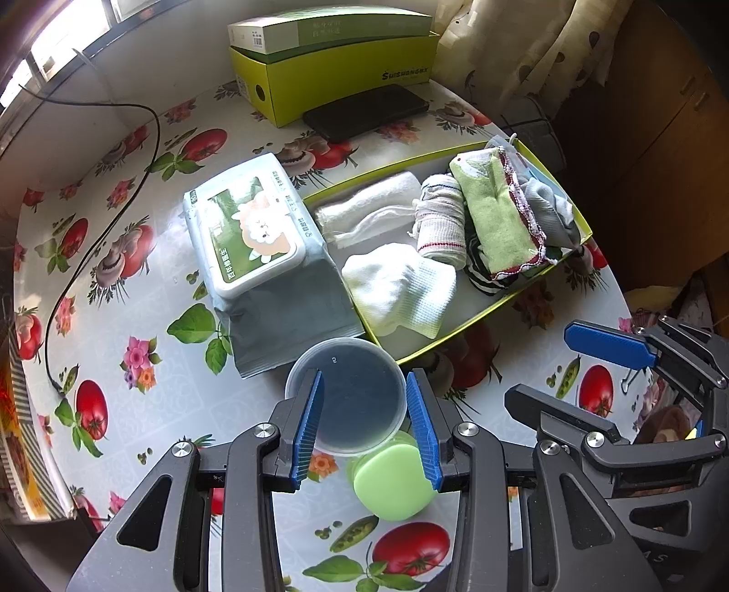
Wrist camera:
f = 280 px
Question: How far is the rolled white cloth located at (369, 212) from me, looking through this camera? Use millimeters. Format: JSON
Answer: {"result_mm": 227}

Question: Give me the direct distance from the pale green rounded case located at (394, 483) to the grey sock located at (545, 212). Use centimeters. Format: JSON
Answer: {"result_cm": 24.6}

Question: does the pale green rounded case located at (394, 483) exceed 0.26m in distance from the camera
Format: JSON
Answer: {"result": false}

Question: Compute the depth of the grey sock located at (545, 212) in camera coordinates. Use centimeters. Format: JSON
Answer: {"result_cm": 20.4}

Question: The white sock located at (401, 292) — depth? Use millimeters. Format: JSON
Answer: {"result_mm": 193}

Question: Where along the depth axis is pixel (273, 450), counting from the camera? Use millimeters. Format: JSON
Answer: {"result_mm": 74}

